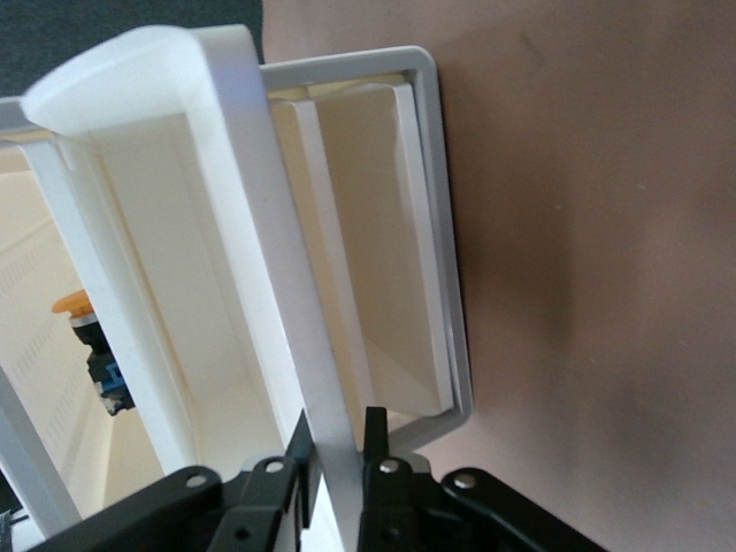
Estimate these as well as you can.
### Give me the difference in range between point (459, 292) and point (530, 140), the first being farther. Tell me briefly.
How much farther point (459, 292) is than point (530, 140) from the camera: 10.4 centimeters.

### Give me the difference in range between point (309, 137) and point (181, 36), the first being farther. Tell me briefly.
How much farther point (309, 137) is than point (181, 36) from the camera: 16.0 centimeters.

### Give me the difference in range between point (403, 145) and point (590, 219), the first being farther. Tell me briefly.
How much farther point (403, 145) is than point (590, 219) from the camera: 8.7 centimeters.

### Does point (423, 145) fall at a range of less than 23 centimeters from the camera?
No.

